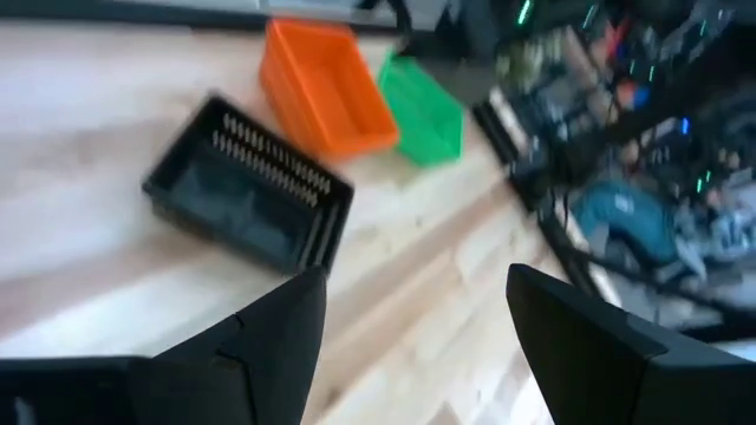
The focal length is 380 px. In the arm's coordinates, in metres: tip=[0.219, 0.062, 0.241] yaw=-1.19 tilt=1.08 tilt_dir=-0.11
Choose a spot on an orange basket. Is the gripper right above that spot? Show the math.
Orange basket: pixel (324, 96)
Going straight down, the gripper lands at: (165, 379)
Error right in the image ~ 0.092 m
Error up in the image ~ 0.346 m
Image right, in the arm's axes = (cos(yaw), sin(yaw)) = (cos(-1.19), sin(-1.19)) = (0.372, -0.928)
Image up, in the arm's axes = (-sin(yaw), cos(yaw)) = (0.928, 0.372)
Move = error right * image right + error up * image up = 0.092 * (0.372, -0.928) + 0.346 * (0.928, 0.372) = (0.355, 0.043) m
New position = tip + move = (0.219, 0.062) + (0.355, 0.043) = (0.574, 0.105) m
Length of the move = sqrt(0.355**2 + 0.043**2) = 0.358 m
Lined up (within 0.02 m)? 0.358 >= 0.02, so no
